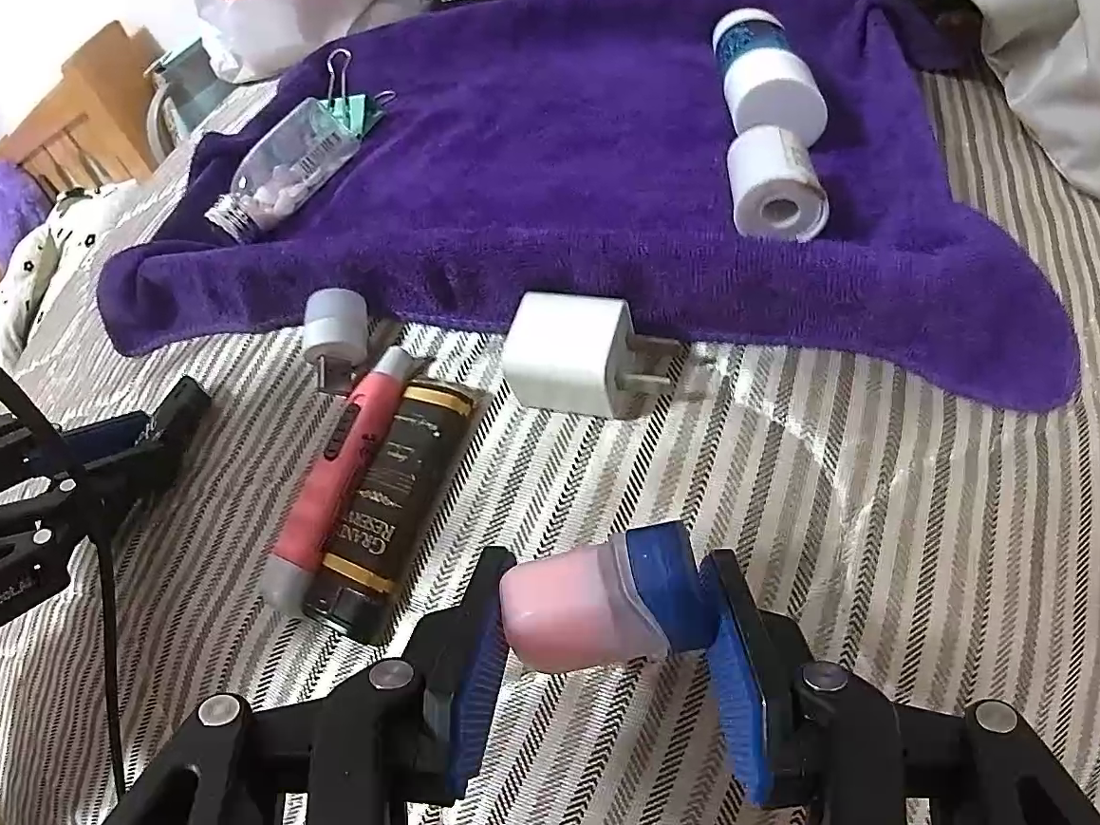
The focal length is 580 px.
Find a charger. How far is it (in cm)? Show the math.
Location: (569, 354)
Edges: (587, 417), (603, 297)
Size in the image = √((603 - 587)² + (417 - 297)²) = 121 px
True size ≈ 3.3 cm
Depth = focal length · true size / size in the image = 580 · 3.3 / 121 = 15.8 cm
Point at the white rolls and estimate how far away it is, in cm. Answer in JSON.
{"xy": [773, 93], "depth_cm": 17.8}
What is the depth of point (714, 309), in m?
0.15
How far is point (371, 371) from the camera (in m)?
0.17
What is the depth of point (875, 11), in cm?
20.4
